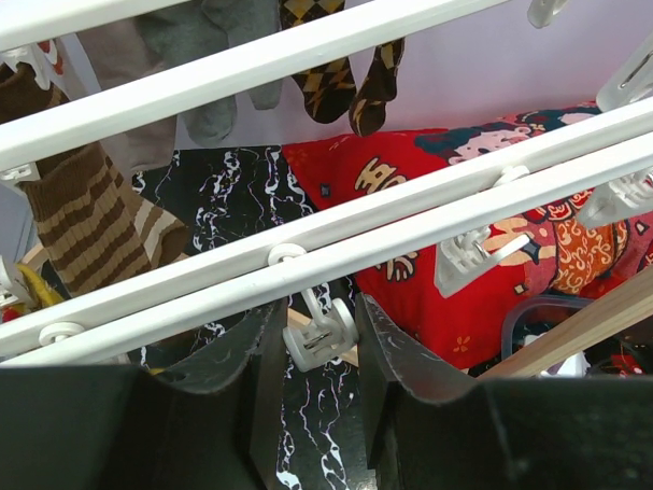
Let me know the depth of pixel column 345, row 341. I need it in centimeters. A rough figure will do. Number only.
13
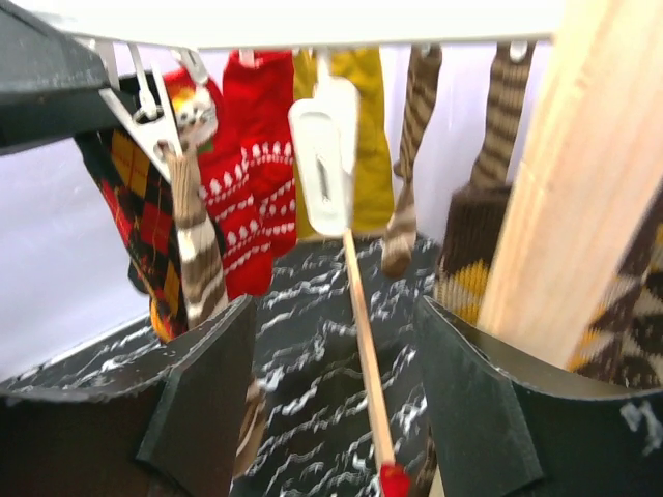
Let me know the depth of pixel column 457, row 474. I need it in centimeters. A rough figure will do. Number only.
10
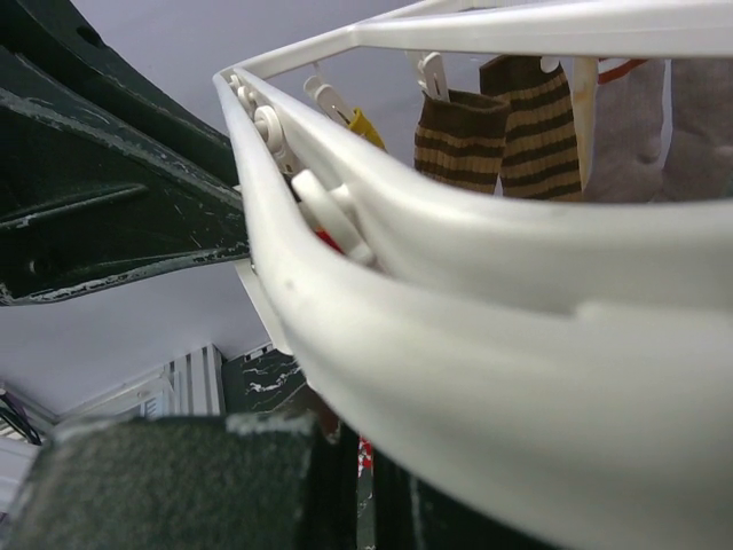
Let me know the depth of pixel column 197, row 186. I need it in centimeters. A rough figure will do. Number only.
12
